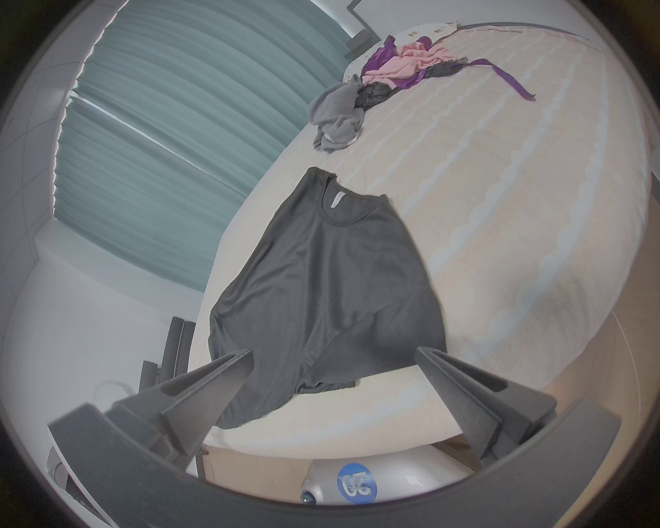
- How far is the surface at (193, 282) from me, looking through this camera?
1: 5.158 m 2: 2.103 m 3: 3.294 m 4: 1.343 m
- 2
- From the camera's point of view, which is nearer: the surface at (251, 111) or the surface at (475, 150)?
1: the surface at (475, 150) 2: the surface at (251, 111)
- 1
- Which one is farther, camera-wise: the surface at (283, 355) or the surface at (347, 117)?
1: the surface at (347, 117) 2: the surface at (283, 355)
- 1
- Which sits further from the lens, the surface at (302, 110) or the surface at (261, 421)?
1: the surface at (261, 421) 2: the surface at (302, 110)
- 2
